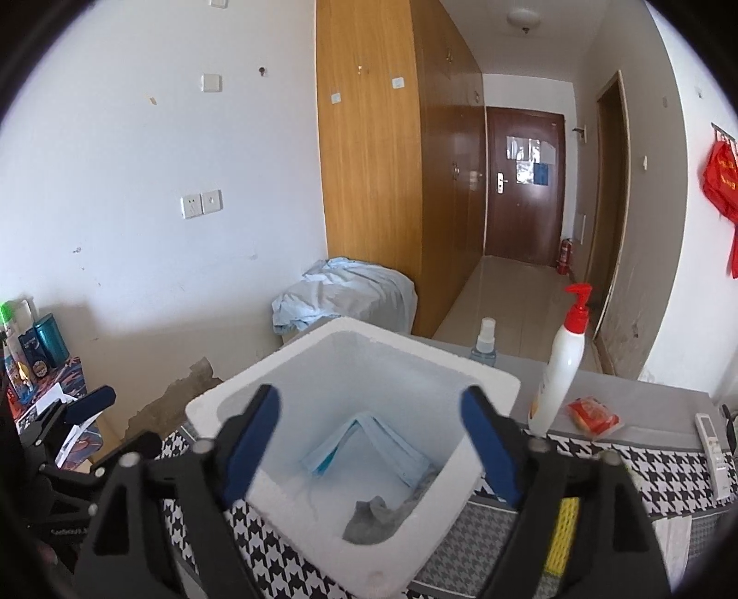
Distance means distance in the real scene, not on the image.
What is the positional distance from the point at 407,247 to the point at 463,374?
4.194ft

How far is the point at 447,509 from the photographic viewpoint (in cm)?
10.5

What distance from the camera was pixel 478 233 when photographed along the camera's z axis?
2.912 meters

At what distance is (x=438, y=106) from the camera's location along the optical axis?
1.251m

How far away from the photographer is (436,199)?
143.3 cm

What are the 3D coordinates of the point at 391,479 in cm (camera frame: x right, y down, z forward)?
(2.3, 17.4, 26.0)

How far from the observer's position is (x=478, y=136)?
237.9 cm

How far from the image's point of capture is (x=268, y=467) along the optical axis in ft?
0.753

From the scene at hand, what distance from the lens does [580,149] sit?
2162 mm

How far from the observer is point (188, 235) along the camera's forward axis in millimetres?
893

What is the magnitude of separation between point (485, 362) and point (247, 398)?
28.1 centimetres

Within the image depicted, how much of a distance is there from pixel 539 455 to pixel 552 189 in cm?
380.2

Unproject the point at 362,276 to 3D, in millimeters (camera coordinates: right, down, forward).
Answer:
(-34, -194, 1440)

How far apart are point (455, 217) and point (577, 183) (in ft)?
7.228

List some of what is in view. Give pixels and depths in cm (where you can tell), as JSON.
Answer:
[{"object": "white foam box", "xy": [485, 383]}, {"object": "white pump bottle", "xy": [563, 369], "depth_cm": 25.6}, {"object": "red packet", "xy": [593, 417], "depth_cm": 28.0}, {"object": "crumpled grey cloth", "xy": [378, 516], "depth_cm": 21.9}, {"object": "folded pale blue face mask", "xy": [394, 450], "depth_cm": 25.3}]

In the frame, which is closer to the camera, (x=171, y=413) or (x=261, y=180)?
(x=171, y=413)

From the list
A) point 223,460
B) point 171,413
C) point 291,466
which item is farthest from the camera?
point 171,413

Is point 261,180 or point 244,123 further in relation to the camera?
point 261,180
